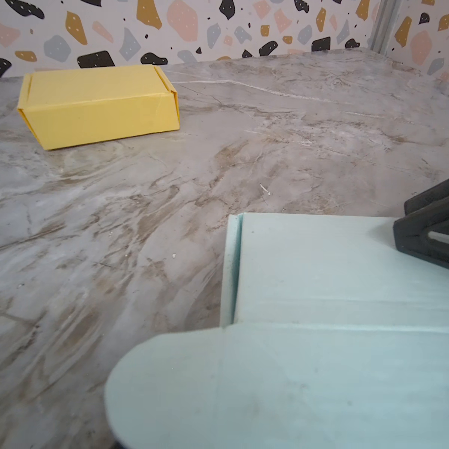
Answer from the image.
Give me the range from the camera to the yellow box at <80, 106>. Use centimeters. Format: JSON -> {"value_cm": 26.5}
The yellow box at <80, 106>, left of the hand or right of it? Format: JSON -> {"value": "left"}
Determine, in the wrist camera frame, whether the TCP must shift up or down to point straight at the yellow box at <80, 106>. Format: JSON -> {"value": "up"}
